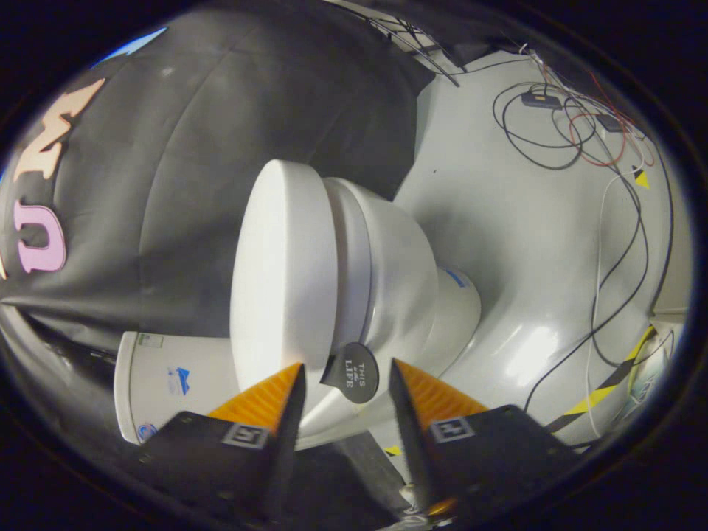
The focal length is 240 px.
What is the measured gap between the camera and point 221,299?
2.393ft

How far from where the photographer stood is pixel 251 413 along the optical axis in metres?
0.077

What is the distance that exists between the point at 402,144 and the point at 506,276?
0.546 m

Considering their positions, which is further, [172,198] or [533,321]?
[172,198]

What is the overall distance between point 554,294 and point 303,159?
0.703m

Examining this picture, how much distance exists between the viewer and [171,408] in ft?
0.871

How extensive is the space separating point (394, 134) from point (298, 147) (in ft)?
1.007

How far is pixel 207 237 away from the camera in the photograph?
0.590 m

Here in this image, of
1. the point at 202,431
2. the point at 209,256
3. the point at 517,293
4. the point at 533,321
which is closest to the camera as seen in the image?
the point at 202,431

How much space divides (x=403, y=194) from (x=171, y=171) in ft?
2.356

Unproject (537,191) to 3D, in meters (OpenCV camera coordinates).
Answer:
(0.425, -0.202, 0.415)

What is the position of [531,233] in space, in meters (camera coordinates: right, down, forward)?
(0.394, -0.086, 0.428)

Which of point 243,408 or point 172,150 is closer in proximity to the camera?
point 243,408

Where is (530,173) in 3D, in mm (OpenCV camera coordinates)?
(426, -259, 426)

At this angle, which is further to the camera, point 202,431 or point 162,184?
point 162,184

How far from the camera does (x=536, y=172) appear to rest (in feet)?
1.354

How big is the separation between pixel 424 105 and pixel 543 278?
829mm

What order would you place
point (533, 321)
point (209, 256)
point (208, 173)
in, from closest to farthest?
point (533, 321) → point (208, 173) → point (209, 256)

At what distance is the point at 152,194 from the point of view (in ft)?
1.441

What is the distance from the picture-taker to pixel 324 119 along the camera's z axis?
530 millimetres

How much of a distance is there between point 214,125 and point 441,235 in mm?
685

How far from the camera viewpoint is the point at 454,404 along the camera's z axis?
82 mm

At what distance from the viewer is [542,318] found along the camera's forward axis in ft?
1.229
